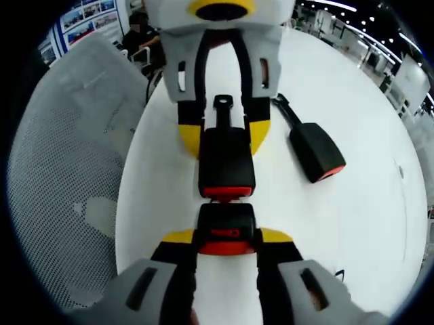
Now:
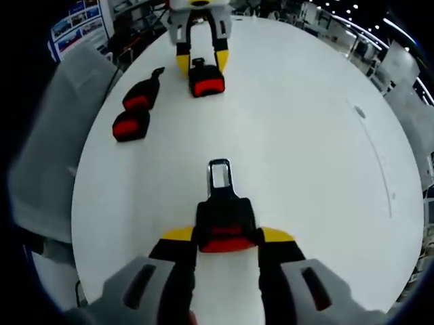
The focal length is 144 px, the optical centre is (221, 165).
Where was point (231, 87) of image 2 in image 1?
hidden
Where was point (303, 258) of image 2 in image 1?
on the gripper
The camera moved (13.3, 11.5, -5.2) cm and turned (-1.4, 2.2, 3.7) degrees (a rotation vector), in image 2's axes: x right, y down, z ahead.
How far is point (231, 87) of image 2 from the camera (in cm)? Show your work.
Match in image 1: hidden, so can't triangulate
Depth ≈ 21.3 cm
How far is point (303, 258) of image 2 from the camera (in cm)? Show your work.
Match in image 1: it moves with the camera, so can't triangulate
Depth ≈ 5.6 cm
